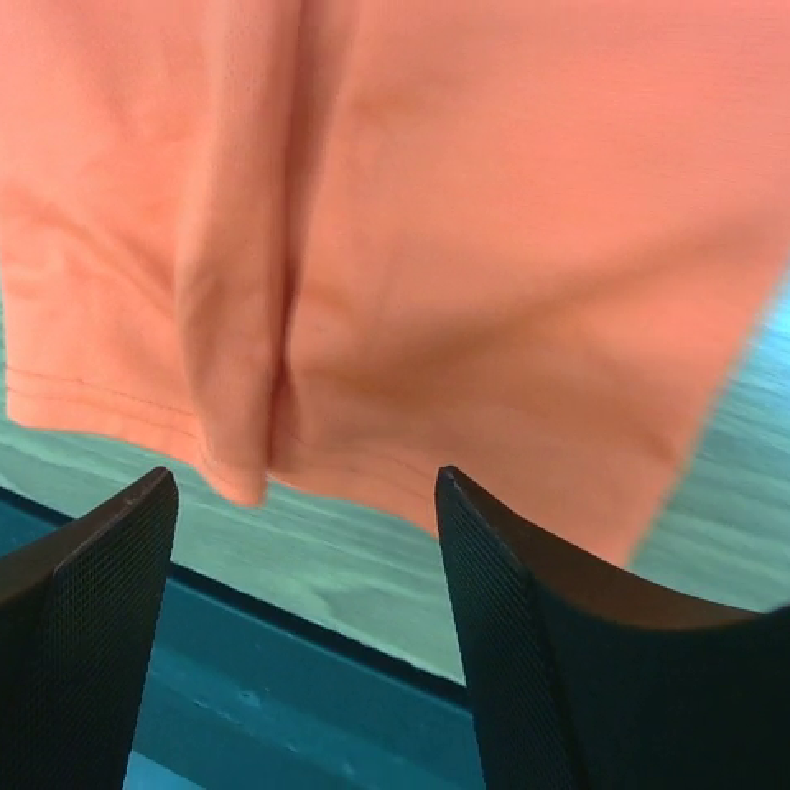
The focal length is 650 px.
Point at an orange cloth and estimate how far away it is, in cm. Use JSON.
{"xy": [333, 247], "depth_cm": 16.3}
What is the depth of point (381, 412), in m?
0.178
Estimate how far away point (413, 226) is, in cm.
15.7
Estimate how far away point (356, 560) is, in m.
0.214
